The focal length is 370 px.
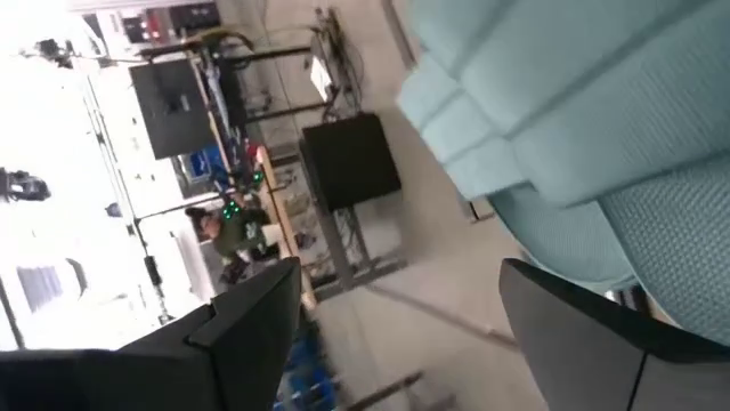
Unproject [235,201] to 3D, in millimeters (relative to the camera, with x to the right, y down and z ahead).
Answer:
(-1133, -71, 3151)

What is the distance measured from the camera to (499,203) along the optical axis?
21.0 centimetres

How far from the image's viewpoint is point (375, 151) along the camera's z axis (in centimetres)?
271.0

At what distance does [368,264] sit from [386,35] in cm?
182.3

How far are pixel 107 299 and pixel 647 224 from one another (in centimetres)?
465.2

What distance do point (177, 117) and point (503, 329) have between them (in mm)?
2728

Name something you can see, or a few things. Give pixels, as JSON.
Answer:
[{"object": "teal slide", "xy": [593, 104]}]

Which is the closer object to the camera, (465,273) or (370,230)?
(465,273)

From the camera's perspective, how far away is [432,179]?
7.680 feet

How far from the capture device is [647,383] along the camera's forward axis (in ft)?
0.19

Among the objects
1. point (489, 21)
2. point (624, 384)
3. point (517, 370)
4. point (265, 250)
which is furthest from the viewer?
point (265, 250)

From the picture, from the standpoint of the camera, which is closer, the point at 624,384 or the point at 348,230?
the point at 624,384

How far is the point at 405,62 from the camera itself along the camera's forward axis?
87.11 inches

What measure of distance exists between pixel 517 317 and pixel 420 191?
2441mm

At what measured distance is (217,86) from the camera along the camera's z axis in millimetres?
2702

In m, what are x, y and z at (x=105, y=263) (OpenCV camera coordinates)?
(-2.688, 0.545, 3.743)

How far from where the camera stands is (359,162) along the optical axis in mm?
2642

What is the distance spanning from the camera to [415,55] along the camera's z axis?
214.5 cm
